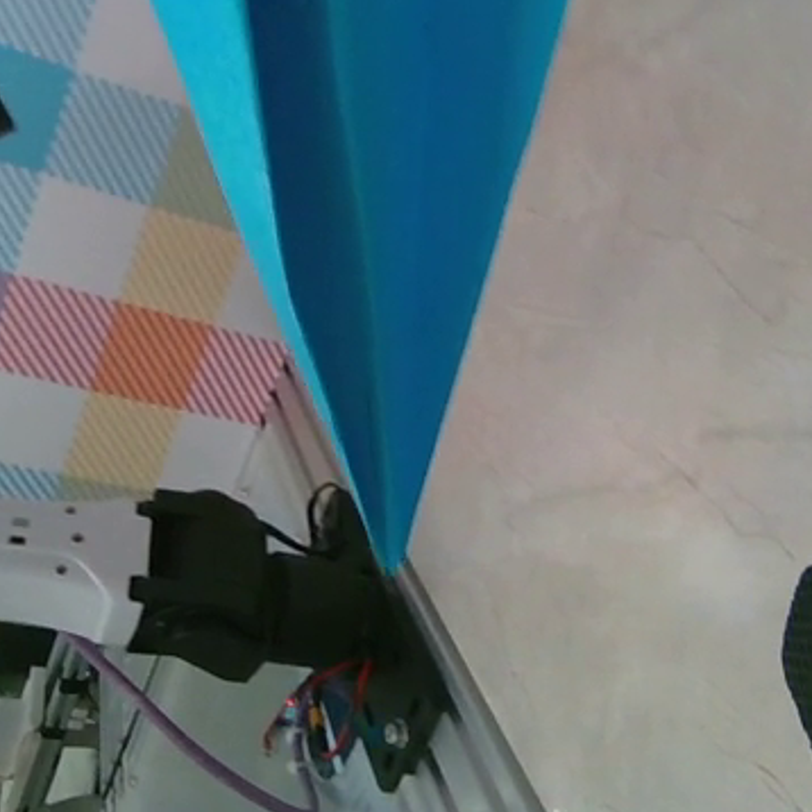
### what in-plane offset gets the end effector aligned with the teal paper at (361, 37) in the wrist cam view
Right by 0.1 centimetres / up by 5.1 centimetres.

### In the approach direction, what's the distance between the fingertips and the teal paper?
4.4 centimetres.

